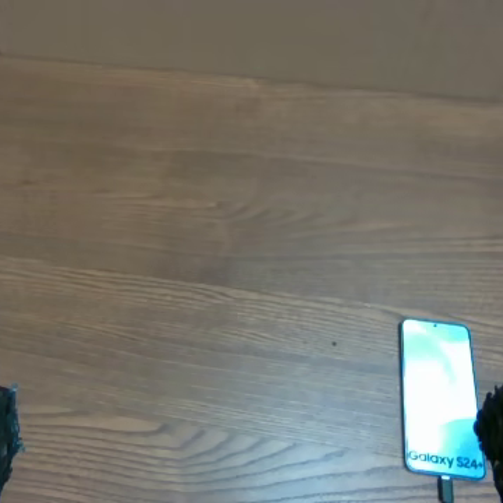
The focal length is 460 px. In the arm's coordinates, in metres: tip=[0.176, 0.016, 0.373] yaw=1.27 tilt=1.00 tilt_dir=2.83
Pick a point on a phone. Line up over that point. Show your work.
Phone: pixel (442, 452)
Going straight down, the gripper lands at: (223, 498)
Gap right in the image ≈ 0.212 m
Gap up in the image ≈ 0.041 m
Image right, in the arm's axes = (cos(yaw), sin(yaw)) = (cos(1.27), sin(1.27)) = (0.296, 0.955)
Image up, in the arm's axes = (-sin(yaw), cos(yaw)) = (-0.955, 0.296)
Move = gap right × image right + gap up × image up = 0.212 × (0.296, 0.955) + 0.041 × (-0.955, 0.296) = (0.024, 0.215) m
New position = tip + move = (0.176, 0.016) + (0.024, 0.215) = (0.200, 0.231) m
Length of the move = √(0.024² + 0.215²) = 0.216 m
Already lined up (within 0.02 m)? 0.216 ≥ 0.02, so no
